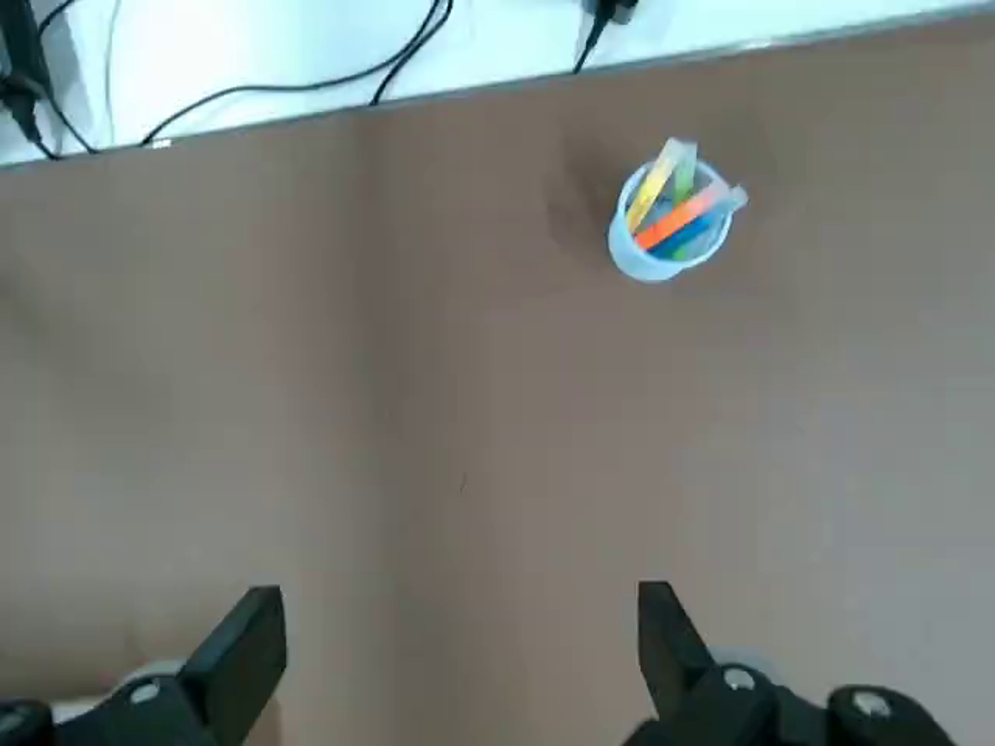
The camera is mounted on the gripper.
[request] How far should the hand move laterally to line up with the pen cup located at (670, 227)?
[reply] right by 15.1 cm
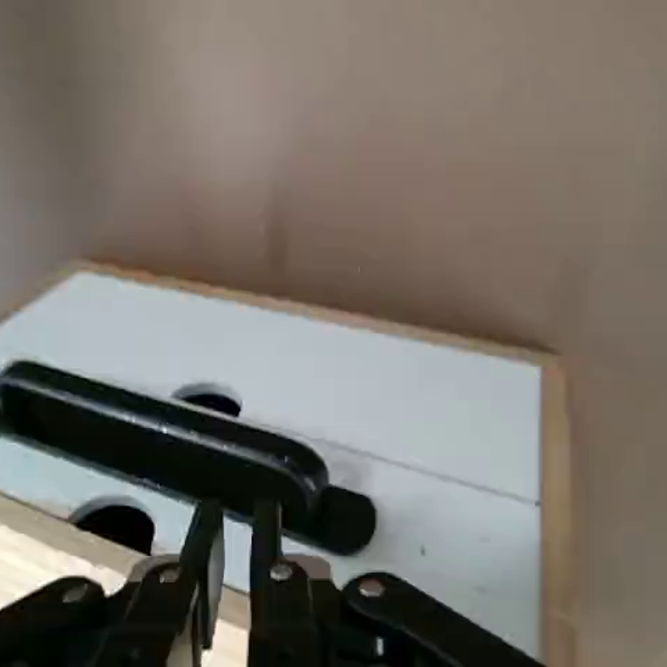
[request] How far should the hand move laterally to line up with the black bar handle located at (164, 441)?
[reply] left by 3.4 cm
